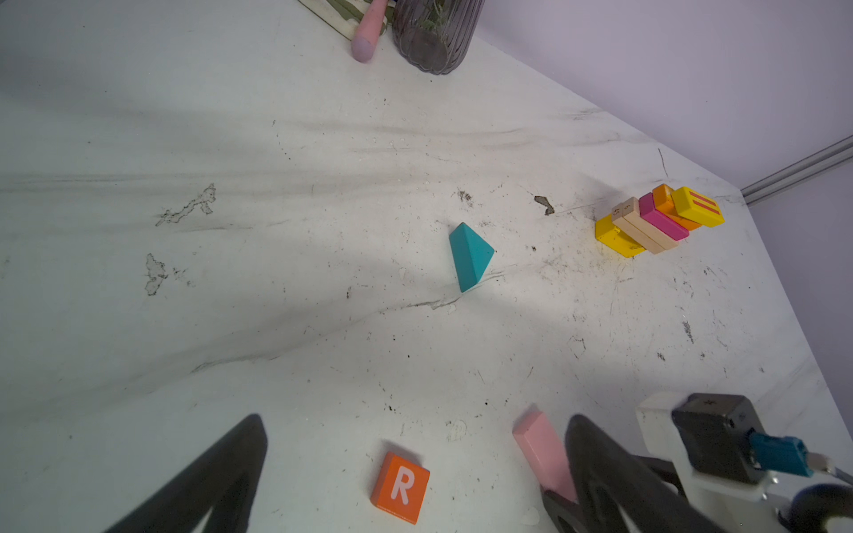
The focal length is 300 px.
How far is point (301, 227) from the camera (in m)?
0.25
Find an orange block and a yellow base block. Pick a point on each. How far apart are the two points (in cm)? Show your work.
Orange block: at (401, 483), depth ~ 19.7 cm
Yellow base block: at (611, 236), depth ~ 39.1 cm
Difference in the image plane ~ 31.2 cm
Depth difference = 39.1 - 19.7 = 19.4 cm
Total distance = sqrt(difference in the image plane**2 + depth difference**2) = sqrt(31.2**2 + 19.4**2) = 36.7 cm
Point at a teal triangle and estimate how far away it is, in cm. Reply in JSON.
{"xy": [472, 250], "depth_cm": 27.6}
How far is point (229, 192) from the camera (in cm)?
24.3
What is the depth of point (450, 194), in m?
0.33
